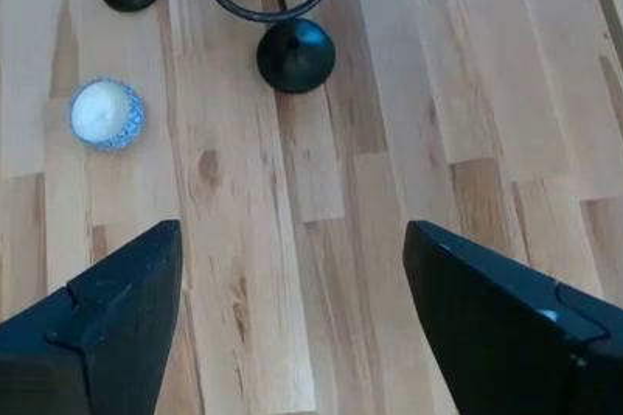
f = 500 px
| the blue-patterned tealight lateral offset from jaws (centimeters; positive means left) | 14.1 |
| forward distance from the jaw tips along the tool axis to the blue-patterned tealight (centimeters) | 32.9 |
